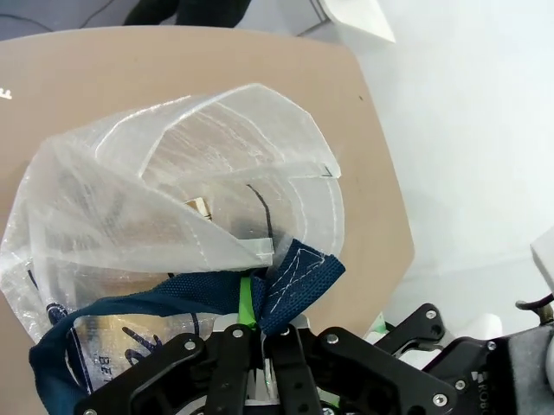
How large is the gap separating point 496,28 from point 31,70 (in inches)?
51.88

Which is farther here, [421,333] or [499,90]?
[499,90]

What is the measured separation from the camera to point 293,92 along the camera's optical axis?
1.737 feet

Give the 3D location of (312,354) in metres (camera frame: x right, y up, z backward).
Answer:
(0.014, -0.048, -0.100)

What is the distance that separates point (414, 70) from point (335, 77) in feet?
2.140

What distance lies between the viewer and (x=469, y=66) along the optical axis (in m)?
0.923

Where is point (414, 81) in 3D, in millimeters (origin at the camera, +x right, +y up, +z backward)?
(579, 534, -1096)

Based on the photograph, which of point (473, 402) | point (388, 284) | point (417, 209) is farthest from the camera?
point (417, 209)

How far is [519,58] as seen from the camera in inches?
30.31

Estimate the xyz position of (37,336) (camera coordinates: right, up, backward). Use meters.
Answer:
(-0.207, -0.109, -0.210)

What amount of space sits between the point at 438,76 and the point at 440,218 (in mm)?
604

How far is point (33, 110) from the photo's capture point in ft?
0.759

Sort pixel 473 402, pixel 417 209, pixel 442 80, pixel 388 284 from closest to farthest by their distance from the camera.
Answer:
pixel 473 402 → pixel 388 284 → pixel 442 80 → pixel 417 209

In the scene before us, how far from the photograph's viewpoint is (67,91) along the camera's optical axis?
25.9cm

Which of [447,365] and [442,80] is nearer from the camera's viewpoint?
[447,365]

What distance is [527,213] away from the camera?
0.952 meters

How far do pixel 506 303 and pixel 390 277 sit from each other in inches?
36.29

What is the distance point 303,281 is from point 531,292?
1473 mm

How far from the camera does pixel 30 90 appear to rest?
0.229 metres

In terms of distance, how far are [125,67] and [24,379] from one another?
345mm

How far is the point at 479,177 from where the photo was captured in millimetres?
1064

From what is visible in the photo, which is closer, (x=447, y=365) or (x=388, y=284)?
(x=447, y=365)

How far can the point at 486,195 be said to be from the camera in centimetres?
106.3
